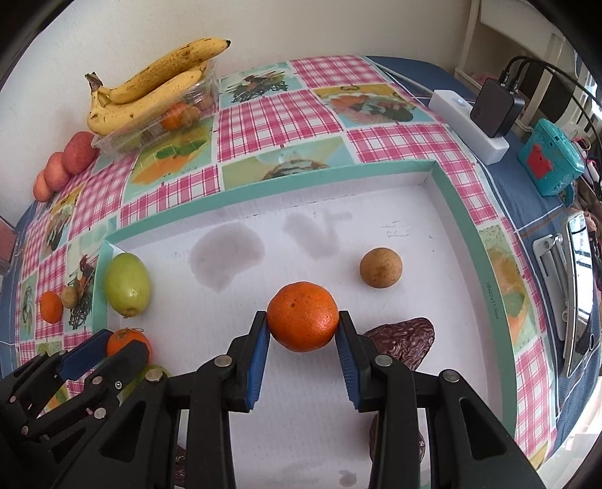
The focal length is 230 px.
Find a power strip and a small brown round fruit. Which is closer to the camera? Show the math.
Power strip: at (466, 124), depth ≈ 17.9 cm
Small brown round fruit: at (380, 268), depth ≈ 12.7 cm
Depths: 12.7 < 17.9
Closer to the camera: small brown round fruit
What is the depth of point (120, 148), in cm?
20.9
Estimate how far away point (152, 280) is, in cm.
15.9
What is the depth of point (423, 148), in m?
0.180
